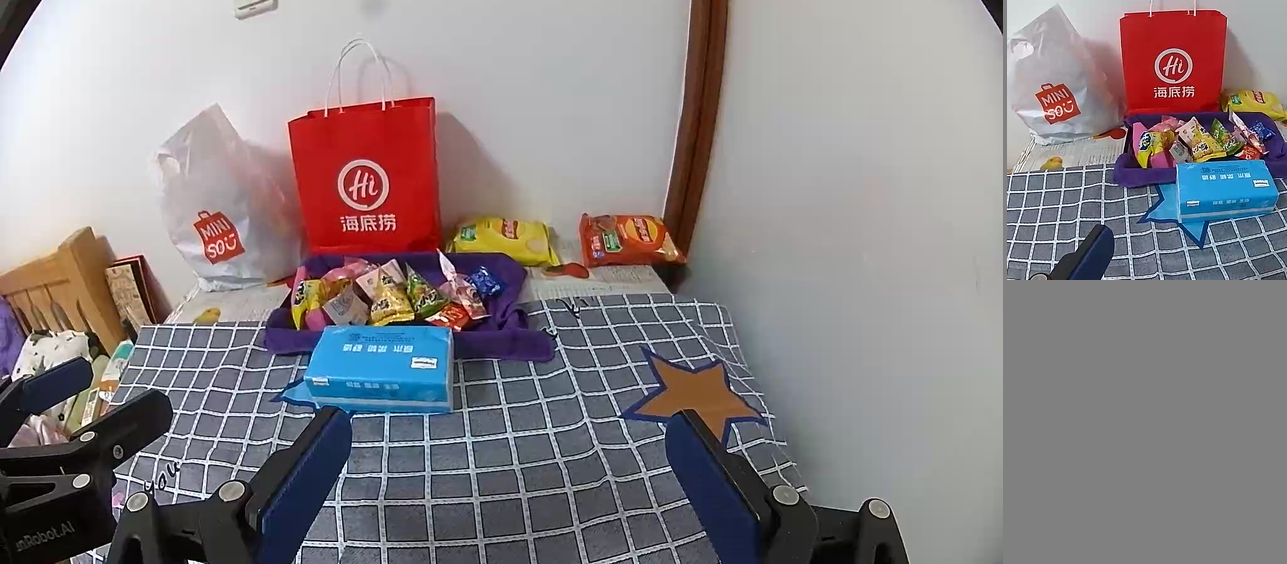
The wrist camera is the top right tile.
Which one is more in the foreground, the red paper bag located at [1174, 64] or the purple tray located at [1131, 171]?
the purple tray
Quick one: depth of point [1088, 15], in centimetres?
57.3 centimetres
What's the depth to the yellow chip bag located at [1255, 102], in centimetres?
61.2 centimetres
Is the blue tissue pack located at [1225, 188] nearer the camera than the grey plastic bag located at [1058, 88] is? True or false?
true
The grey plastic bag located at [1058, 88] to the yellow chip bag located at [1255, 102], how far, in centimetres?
49.0 centimetres
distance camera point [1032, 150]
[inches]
23.7 inches
